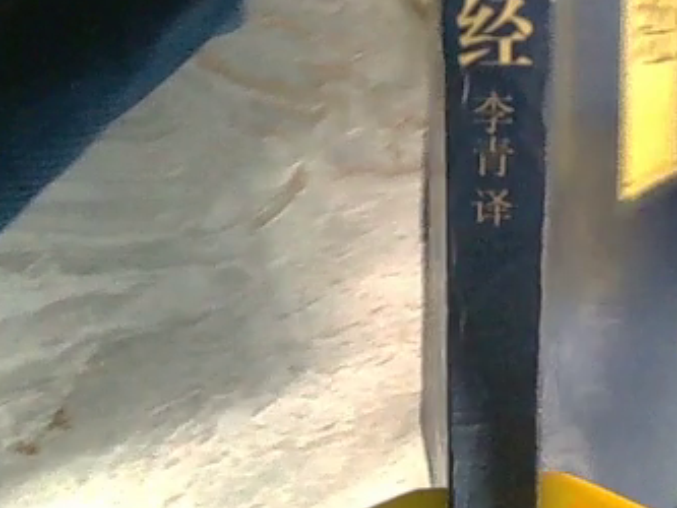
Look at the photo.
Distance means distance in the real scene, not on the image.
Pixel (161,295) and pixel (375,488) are ten centimetres apart.
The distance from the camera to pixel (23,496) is sixteen centimetres.
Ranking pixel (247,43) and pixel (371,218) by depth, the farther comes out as pixel (371,218).
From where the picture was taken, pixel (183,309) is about nineteen centimetres away.
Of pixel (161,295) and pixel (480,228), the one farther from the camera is pixel (161,295).
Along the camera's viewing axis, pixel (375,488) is twenty-four centimetres out.
